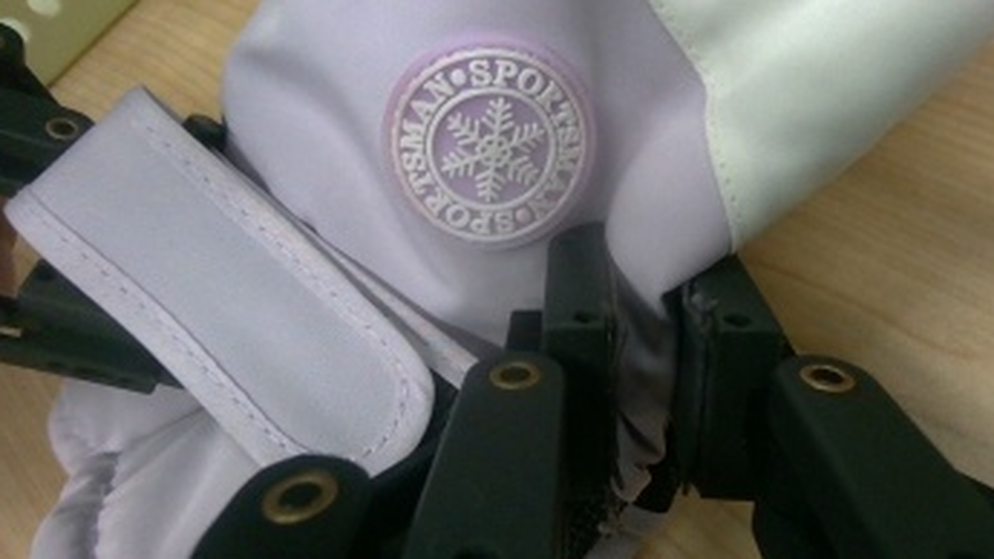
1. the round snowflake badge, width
2.6 cm
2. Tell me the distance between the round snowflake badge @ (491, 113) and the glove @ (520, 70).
0.7 cm
